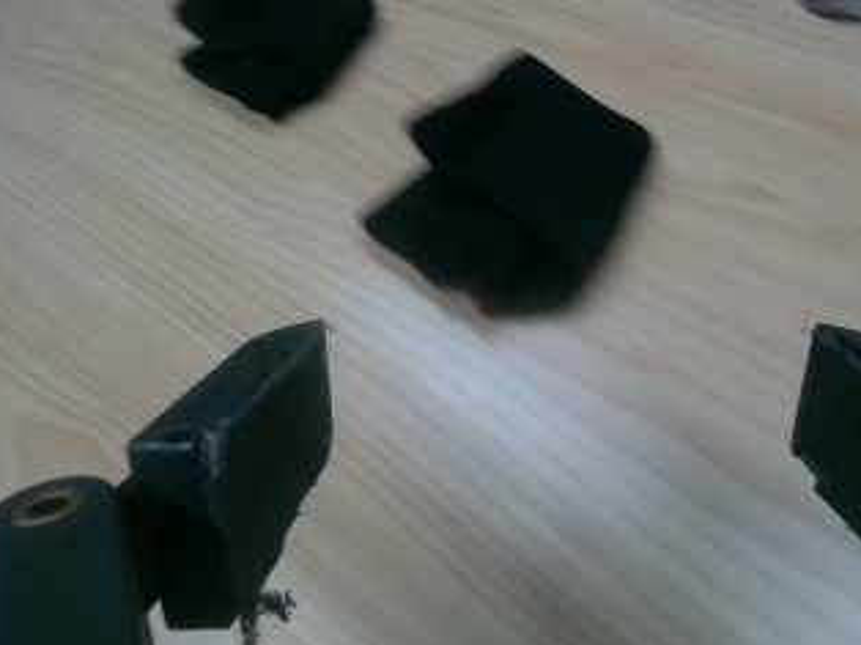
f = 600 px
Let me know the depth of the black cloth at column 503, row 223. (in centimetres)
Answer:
19.7cm
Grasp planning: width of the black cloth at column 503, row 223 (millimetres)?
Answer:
81mm
